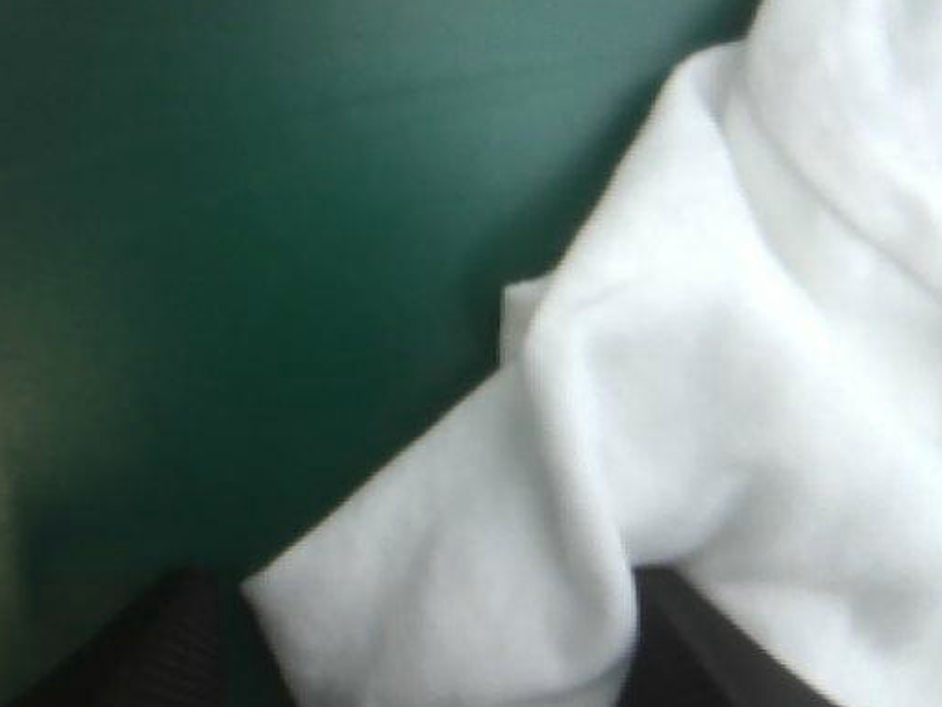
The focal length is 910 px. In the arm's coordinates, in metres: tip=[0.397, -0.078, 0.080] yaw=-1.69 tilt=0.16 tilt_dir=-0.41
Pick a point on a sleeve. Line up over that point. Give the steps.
Sleeve: at (463, 680)
Spot straight below the gripper: (430, 631)
Gap right in the picture ~ 0.003 m
Gap up in the picture ~ -0.001 m
Picture right, in the arm's axes = (cos(yaw), sin(yaw)) = (cos(-1.69), sin(-1.69)) = (-0.119, -0.993)
Picture up, in the arm's axes = (-sin(yaw), cos(yaw)) = (0.993, -0.119)
Move = gap right * picture right + gap up * picture up = 0.003 * (-0.119, -0.993) + (-0.001) * (0.993, -0.119) = (-0.001, -0.003) m
Target = tip + move = (0.397, -0.078) + (-0.001, -0.003) = (0.396, -0.081) m
Length of the move = sqrt((-0.001)**2 + (-0.003)**2) = 0.003 m
Lined up already (within 0.02 m)? 0.003 < 0.02, so yes
